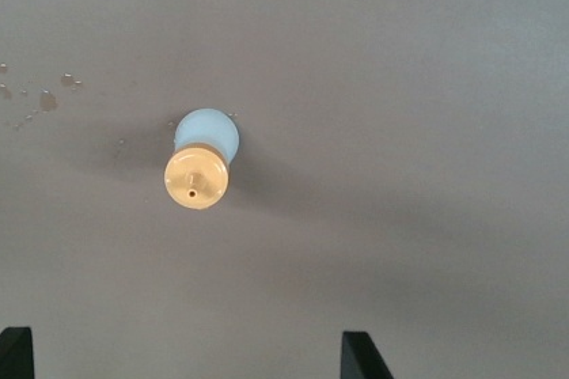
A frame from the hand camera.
The gap between the jaw tips and the sauce near [197, 166] is about 273mm.
